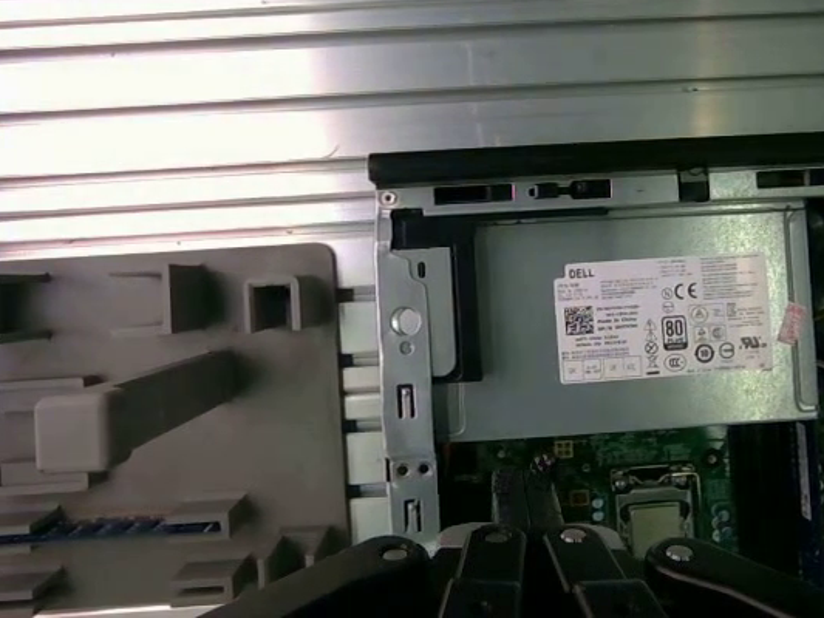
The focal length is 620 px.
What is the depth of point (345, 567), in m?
0.095
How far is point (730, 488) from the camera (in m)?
0.356
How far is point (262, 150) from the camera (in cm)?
37.5
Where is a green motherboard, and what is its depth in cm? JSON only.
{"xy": [612, 455], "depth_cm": 35.6}
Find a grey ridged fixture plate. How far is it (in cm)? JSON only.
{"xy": [164, 387], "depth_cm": 28.4}
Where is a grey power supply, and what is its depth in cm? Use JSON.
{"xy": [634, 326], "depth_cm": 21.8}
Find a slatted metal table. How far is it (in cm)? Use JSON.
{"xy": [458, 0], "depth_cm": 37.9}
